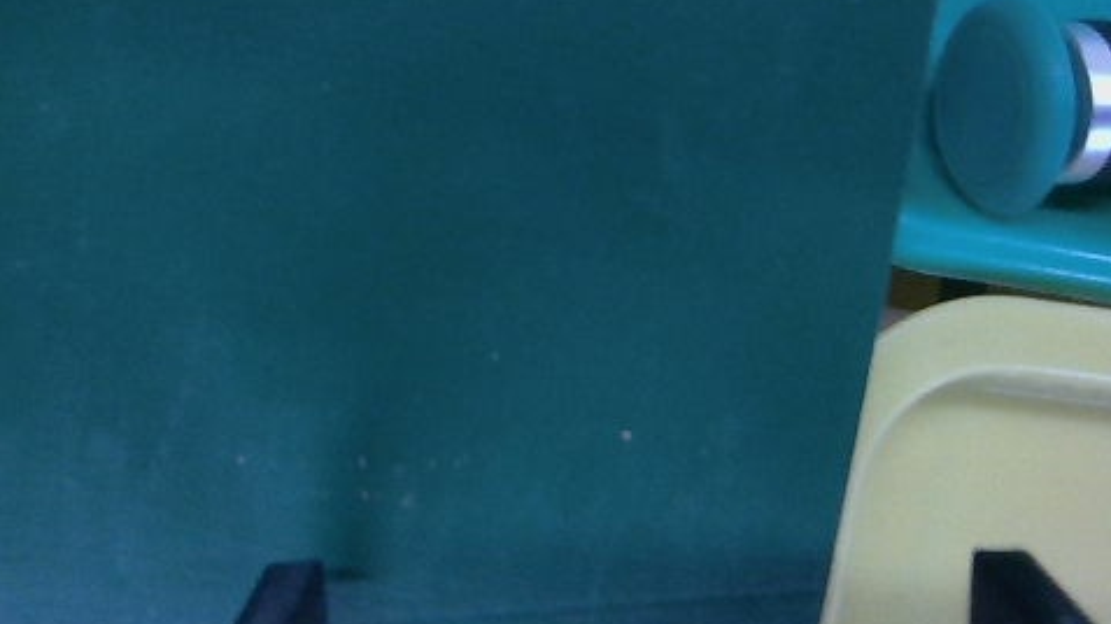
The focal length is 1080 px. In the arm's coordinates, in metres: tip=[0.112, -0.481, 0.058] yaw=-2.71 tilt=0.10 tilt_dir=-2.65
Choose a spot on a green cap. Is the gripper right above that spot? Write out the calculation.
Green cap: pixel (1005, 78)
Where the gripper would land: (640, 583)
Offset right in the picture ≈ 0.070 m
Offset up in the picture ≈ 0.072 m
Picture right, in the arm's axes = (cos(yaw), sin(yaw)) = (cos(-2.71), sin(-2.71)) = (-0.908, -0.418)
Picture up, in the arm's axes = (-sin(yaw), cos(yaw)) = (0.418, -0.908)
Move = offset right × picture right + offset up × picture up = 0.070 × (-0.908, -0.418) + 0.072 × (0.418, -0.908) = (-0.033, -0.095) m
Target = tip + move = (0.112, -0.481) + (-0.033, -0.095) = (0.079, -0.576) m
Length of the move = √((-0.033)² + (-0.095)²) = 0.101 m
Lined up (within 0.02 m)? 0.101 ≥ 0.02, so no
